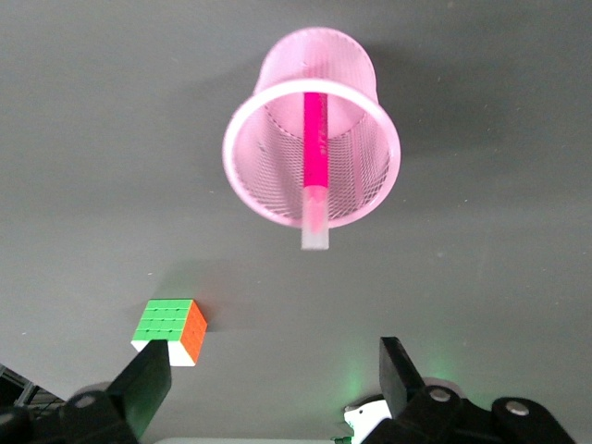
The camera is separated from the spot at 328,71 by 17 centimeters.
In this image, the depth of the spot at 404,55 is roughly 24 centimeters.
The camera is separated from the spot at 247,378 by 60 centimeters.
